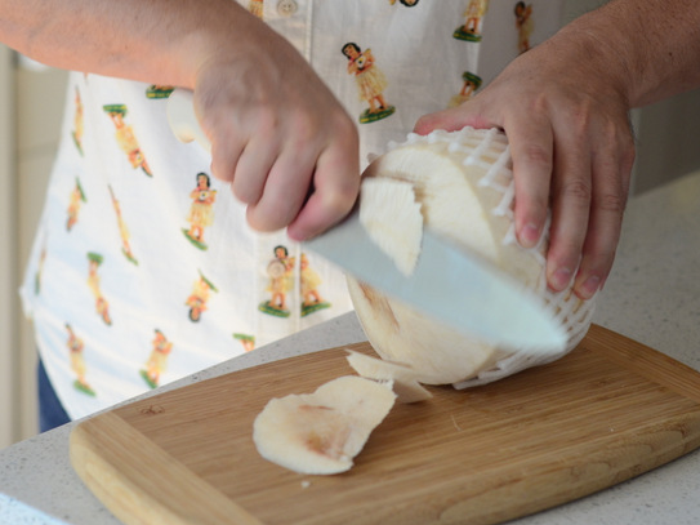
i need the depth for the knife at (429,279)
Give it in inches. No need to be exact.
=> It's about 32 inches away.
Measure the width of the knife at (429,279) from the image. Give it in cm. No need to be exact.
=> Maybe 4 centimetres.
